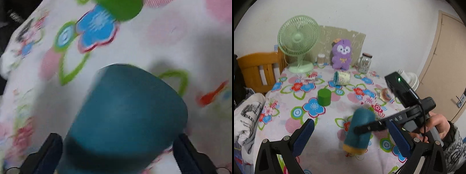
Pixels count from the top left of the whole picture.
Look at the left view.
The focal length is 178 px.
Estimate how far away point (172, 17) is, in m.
0.18
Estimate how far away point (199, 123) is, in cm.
13.9
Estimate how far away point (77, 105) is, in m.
0.22
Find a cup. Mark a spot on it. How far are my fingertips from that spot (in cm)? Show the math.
Where the fingertips would meet: at (118, 138), depth ≈ 12.9 cm
Cup: at (121, 132), depth ≈ 9.0 cm
Forward = object depth − fingertip depth = 9.0 − 12.9 = -3.9 cm
Right of the fingertips ≈ 0.1 cm
Down from the fingertips ≈ -1.5 cm
Total distance = √(forward² + right² + down²) = √((-3.9)² + 0.1² + (-1.5)²) = 4.2 cm
